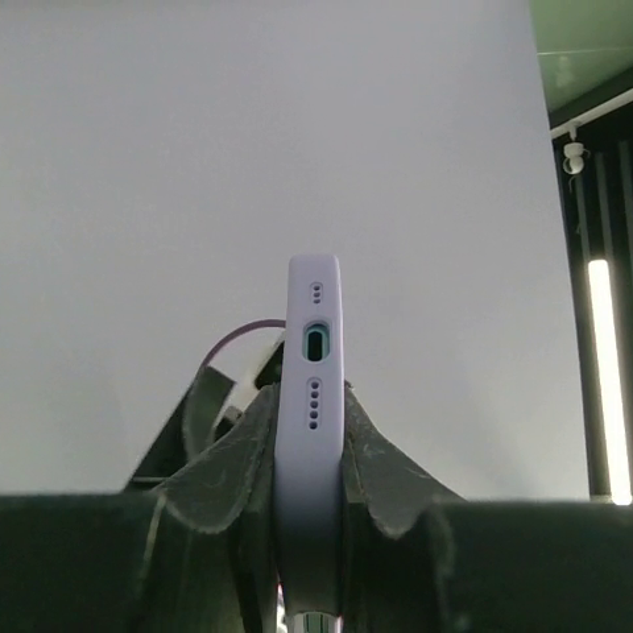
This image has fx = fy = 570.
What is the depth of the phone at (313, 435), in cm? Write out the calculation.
True size ≈ 1.2 cm
Edge pixels: (276, 434), (343, 436)
Size in the image = √((343 - 276)² + (436 - 434)²) = 67 px
Depth = focal length × true size / size in the image = 570 × 1.2 / 67 = 10.2 cm
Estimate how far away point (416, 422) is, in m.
0.896
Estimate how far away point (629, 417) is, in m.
2.536
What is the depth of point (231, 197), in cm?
84.2
